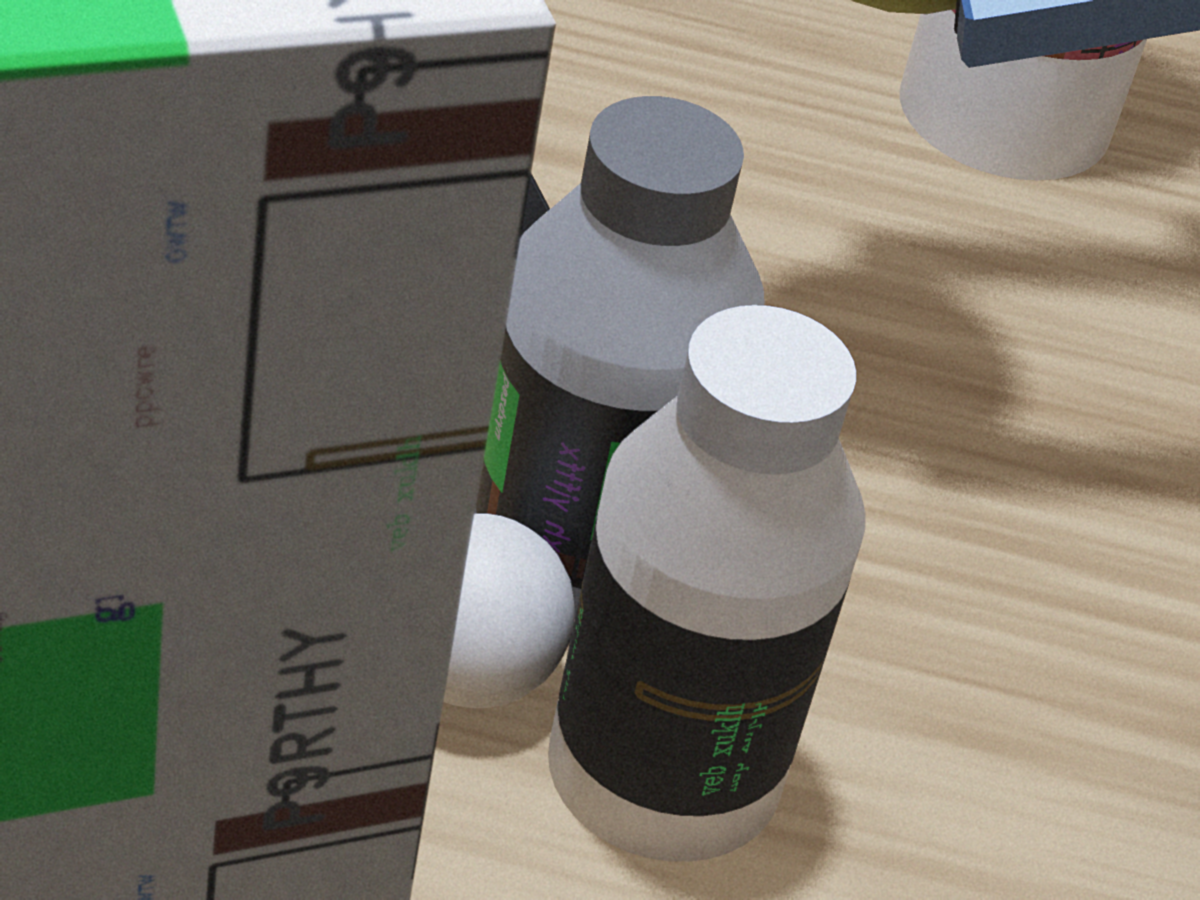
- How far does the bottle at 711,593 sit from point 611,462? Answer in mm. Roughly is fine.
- around 35 millimetres
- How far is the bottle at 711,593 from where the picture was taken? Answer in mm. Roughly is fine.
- around 466 millimetres
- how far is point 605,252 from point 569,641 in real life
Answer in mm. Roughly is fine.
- around 84 millimetres
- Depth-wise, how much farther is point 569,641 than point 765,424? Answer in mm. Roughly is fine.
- around 84 millimetres
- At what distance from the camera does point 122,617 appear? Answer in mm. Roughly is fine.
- around 266 millimetres
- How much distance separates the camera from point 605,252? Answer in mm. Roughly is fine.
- around 501 millimetres
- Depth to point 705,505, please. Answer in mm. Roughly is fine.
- around 463 millimetres
